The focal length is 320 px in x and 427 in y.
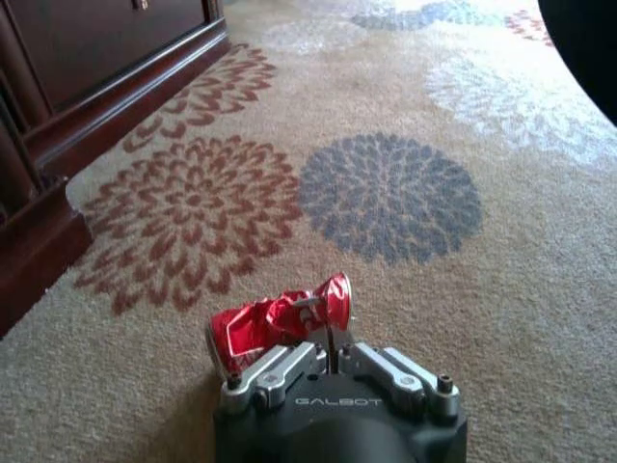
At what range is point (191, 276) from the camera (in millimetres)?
343

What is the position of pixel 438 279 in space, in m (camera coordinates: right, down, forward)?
(0.132, 0.034, 0.324)

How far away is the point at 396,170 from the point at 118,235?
384 mm

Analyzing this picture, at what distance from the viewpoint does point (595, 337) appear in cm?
27.5

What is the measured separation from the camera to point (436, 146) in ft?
1.65

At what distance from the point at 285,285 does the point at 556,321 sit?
0.846 feet

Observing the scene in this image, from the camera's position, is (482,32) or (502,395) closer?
(502,395)

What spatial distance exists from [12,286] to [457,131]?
24.18 inches

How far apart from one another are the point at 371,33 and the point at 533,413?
92.5cm

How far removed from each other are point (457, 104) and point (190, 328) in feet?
1.85

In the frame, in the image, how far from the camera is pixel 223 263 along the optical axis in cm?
35.3

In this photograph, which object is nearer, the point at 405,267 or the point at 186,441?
the point at 186,441

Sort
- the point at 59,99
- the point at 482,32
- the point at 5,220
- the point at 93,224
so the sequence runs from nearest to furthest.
the point at 5,220 → the point at 93,224 → the point at 59,99 → the point at 482,32

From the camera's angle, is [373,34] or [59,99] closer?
[59,99]

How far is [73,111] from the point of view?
1.593ft

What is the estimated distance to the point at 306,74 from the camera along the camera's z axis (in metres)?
0.74

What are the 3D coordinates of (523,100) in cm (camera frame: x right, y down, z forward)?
(41.2, -19.8, 60.3)

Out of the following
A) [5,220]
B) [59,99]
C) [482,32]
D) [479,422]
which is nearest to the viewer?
[479,422]

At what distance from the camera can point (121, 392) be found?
0.861ft

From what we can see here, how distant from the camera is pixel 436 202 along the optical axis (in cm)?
41.0

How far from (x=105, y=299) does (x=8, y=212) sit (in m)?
0.11

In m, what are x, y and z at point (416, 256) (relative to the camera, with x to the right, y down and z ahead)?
(0.117, 0.017, 0.348)

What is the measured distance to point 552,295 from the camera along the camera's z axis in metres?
0.30
